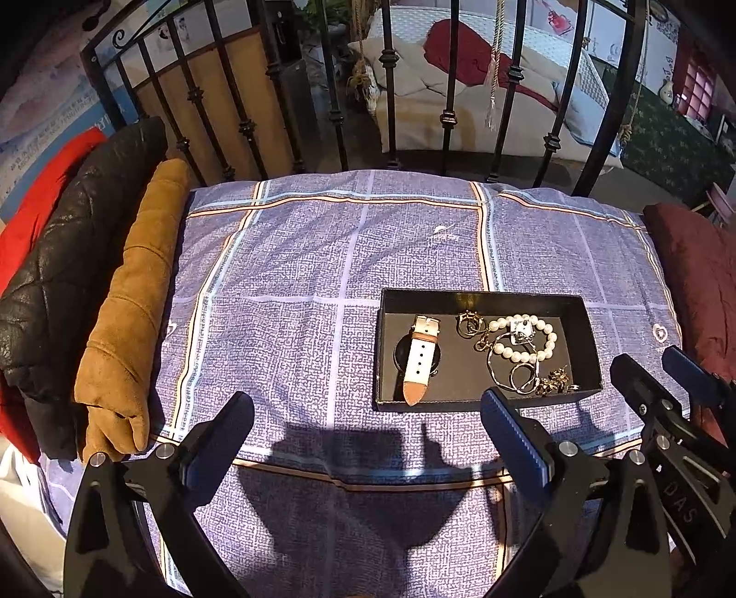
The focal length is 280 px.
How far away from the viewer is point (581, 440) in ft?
0.611

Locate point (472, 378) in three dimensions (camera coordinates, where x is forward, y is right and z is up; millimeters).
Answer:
(232, 92, -61)

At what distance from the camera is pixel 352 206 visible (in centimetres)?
33.7

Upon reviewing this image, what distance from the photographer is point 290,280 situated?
0.288m

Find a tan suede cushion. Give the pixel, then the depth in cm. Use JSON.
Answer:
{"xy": [134, 295], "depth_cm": 22.1}

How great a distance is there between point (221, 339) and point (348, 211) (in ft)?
0.687

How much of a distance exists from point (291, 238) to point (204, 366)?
6.86 inches

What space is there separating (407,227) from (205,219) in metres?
0.294

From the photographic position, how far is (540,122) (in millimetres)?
788

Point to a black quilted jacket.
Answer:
(55,267)

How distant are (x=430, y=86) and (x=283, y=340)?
4.066ft

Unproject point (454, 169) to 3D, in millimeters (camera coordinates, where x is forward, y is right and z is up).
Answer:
(1026, 356, 576)

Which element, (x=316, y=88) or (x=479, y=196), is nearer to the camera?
(x=479, y=196)

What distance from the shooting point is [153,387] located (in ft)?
0.753

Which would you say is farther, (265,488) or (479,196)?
(479,196)

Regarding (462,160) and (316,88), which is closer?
(462,160)

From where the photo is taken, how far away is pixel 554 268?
27.9 centimetres

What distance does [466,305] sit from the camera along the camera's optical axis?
24.4cm

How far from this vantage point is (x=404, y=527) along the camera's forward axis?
16.9cm
